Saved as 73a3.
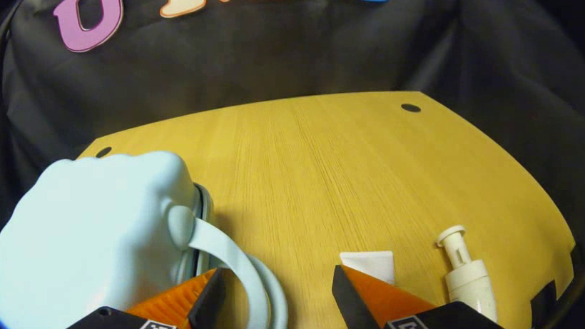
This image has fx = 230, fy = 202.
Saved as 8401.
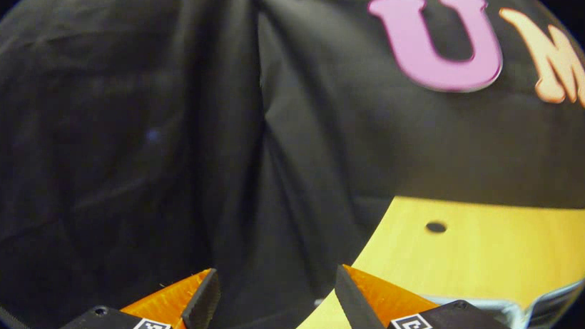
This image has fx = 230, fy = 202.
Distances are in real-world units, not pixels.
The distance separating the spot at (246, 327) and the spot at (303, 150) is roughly 0.745 meters.
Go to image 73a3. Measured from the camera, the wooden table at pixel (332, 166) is 0.338 meters away.
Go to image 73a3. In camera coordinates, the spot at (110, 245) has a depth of 0.099 meters.
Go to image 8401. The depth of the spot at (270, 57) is 0.629 meters.
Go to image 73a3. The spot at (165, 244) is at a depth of 0.130 meters.
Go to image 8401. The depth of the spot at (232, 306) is 0.619 meters.
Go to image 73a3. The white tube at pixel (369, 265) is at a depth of 0.180 meters.
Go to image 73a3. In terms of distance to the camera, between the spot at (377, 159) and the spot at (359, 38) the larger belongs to the spot at (359, 38).
